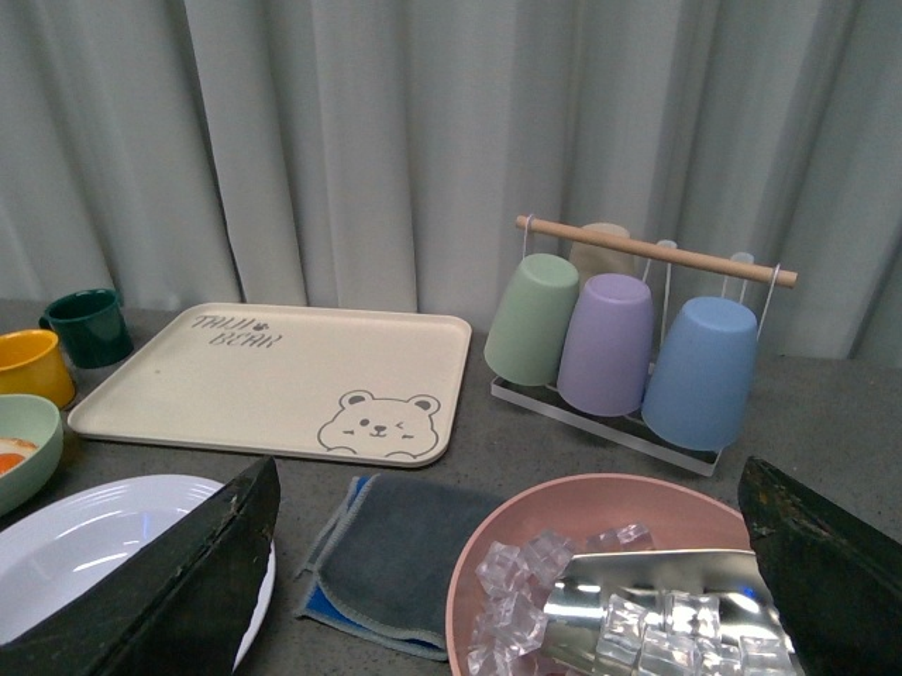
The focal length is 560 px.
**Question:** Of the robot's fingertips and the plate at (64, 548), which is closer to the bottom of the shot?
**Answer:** The plate at (64, 548) is nearer the bottom of the shot than the robot's fingertips.

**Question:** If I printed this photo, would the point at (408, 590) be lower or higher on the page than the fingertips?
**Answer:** The point at (408, 590) is lower in the photo.

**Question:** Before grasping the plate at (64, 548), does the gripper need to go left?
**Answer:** Yep

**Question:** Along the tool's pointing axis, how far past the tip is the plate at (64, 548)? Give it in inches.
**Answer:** Around 7.7 inches to go.

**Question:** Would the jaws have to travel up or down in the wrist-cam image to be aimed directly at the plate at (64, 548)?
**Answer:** It's down.

